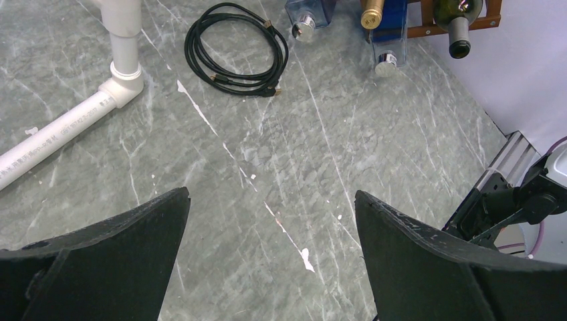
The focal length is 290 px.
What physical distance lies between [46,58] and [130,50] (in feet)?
0.464

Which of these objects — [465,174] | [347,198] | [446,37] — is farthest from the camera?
[446,37]

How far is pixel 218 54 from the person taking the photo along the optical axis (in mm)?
456

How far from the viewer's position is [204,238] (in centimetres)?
35.0

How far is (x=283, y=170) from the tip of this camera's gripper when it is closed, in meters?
0.275

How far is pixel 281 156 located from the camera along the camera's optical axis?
0.432 m

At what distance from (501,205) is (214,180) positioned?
0.503 m

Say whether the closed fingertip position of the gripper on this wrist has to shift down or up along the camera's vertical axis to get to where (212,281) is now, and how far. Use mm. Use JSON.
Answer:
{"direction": "down", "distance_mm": 122}

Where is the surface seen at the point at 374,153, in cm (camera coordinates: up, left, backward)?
(1.5, -15.9, -50.3)

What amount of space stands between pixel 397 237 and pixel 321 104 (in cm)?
42.4

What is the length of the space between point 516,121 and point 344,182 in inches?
21.90

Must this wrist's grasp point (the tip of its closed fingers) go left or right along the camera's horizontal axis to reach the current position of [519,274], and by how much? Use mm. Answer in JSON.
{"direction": "right", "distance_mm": 44}

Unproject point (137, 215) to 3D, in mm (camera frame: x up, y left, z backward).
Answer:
(-19, 52, -103)

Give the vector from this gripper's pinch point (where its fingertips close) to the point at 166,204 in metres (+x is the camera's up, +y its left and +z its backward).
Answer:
(0.000, 0.043, 0.028)

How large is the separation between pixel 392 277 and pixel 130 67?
0.347 metres

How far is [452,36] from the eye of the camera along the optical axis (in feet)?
1.479

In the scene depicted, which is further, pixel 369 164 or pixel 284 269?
pixel 369 164

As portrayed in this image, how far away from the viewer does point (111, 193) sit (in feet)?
1.082

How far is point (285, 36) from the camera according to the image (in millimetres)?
526

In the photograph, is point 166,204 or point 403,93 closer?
point 166,204

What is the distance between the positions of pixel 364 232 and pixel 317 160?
32.6 centimetres

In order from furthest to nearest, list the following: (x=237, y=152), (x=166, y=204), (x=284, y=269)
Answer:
1. (x=237, y=152)
2. (x=284, y=269)
3. (x=166, y=204)

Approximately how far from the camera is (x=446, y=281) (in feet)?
0.216

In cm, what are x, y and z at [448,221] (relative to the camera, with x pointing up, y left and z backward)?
(-10.6, -29.8, -51.3)

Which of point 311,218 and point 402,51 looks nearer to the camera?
point 311,218

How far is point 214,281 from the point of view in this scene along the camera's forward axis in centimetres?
33.7

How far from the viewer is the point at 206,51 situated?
45.0cm
